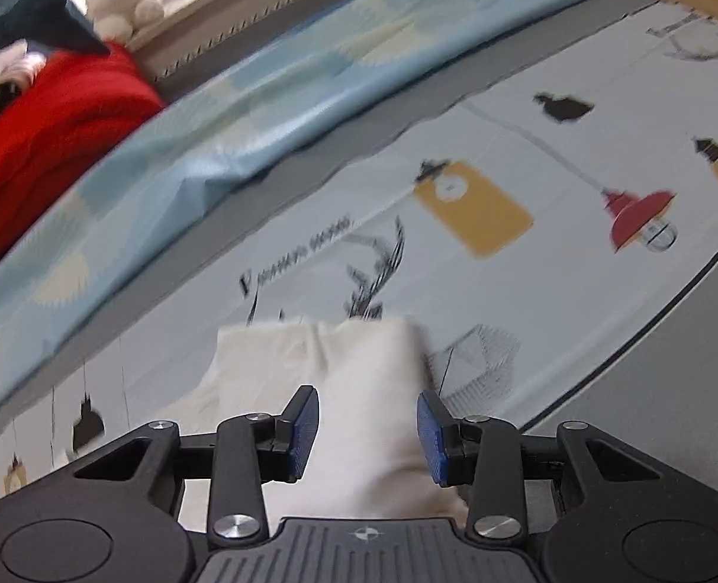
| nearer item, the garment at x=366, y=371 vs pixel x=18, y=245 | garment at x=366, y=371 |
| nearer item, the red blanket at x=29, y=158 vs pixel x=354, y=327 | pixel x=354, y=327 |
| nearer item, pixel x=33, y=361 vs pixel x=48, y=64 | pixel x=33, y=361 |
